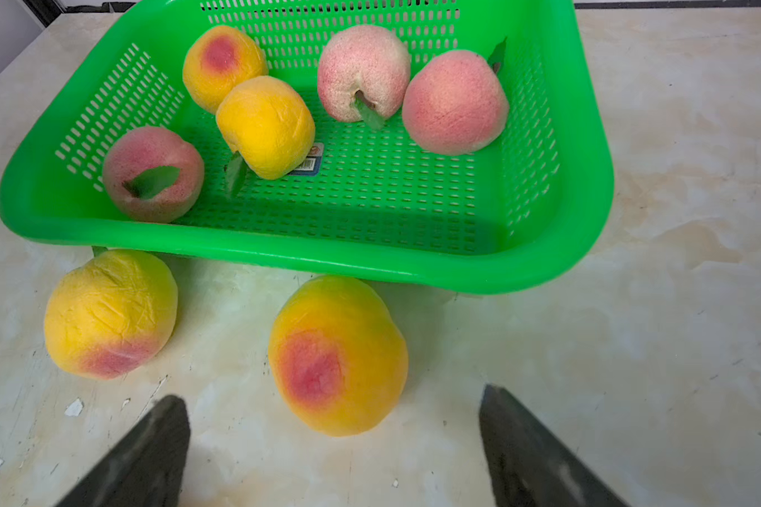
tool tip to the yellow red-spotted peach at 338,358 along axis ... 0.069 m.
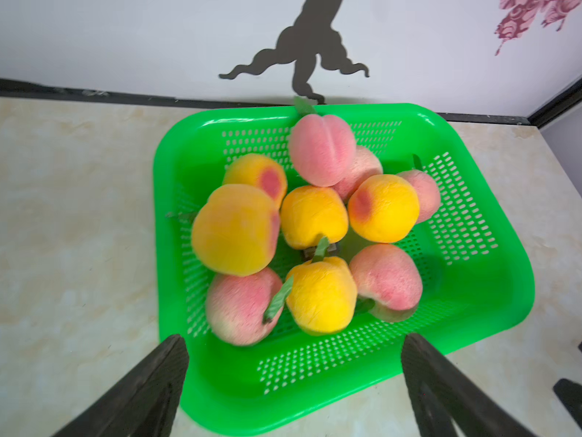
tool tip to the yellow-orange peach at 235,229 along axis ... 0.096 m.
